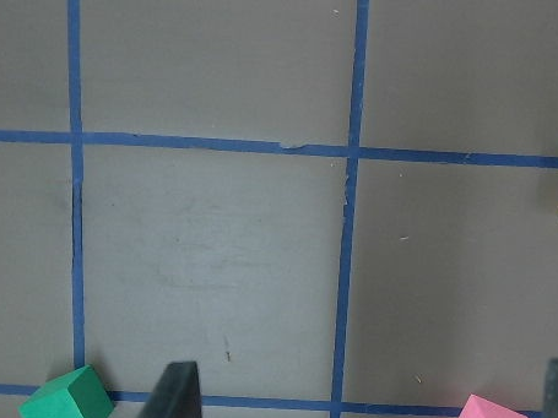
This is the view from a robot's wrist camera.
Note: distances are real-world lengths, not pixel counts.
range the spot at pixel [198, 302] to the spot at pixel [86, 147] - 164 millimetres
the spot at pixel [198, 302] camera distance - 522 millimetres
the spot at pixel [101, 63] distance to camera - 500 millimetres
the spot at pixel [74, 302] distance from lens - 531 millimetres
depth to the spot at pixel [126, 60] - 498 millimetres
